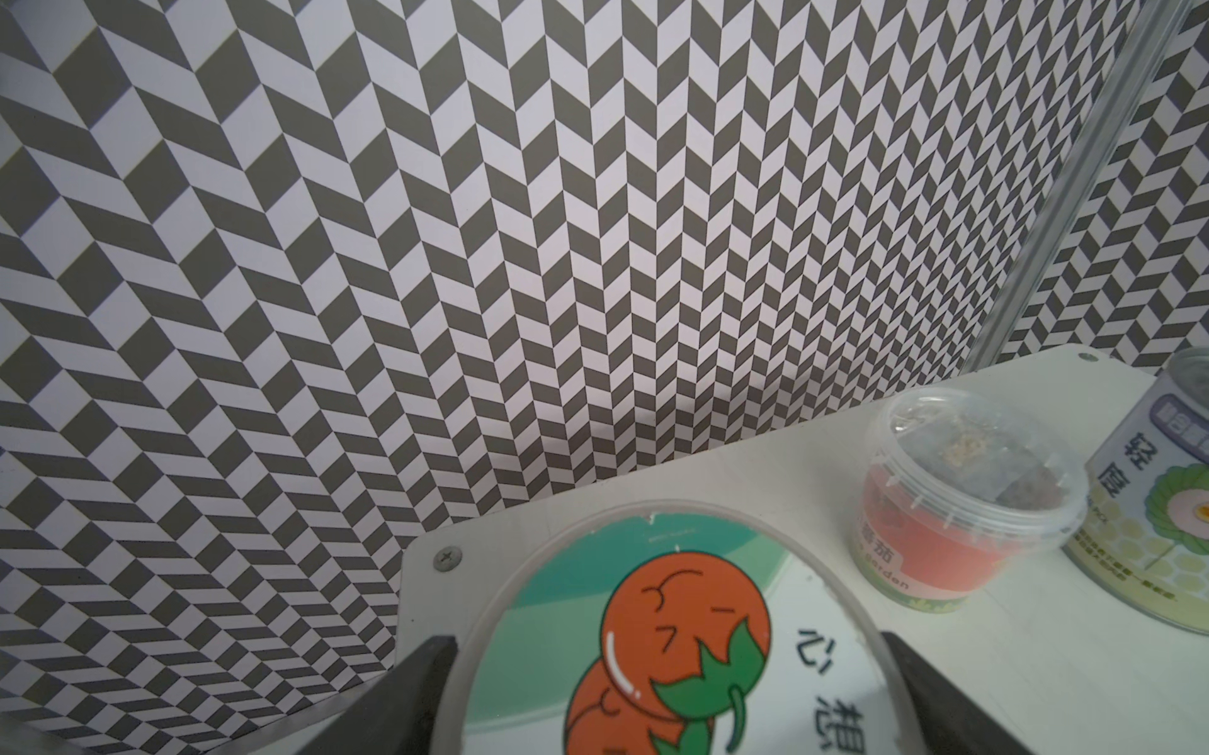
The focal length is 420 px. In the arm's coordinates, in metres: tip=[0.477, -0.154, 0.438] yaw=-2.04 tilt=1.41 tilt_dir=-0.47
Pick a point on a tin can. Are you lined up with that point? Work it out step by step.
Tin can: at (1140, 546)
Where the gripper would land if it went straight down: (641, 643)
Offset right in the picture ≈ 0.205 m
Offset up in the picture ≈ 0.060 m
Picture right, in the arm's axes = (cos(yaw), sin(yaw)) = (cos(-2.04), sin(-2.04)) = (-0.452, -0.892)
Picture up, in the arm's axes = (-sin(yaw), cos(yaw)) = (0.892, -0.452)
Move = offset right × picture right + offset up × picture up = 0.205 × (-0.452, -0.892) + 0.060 × (0.892, -0.452) = (-0.039, -0.210) m
Target = tip + move = (0.477, -0.154) + (-0.039, -0.210) = (0.438, -0.364) m
Distance to move = √((-0.039)² + (-0.210)²) = 0.214 m
Lined up (within 0.02 m)? 0.214 ≥ 0.02, so no
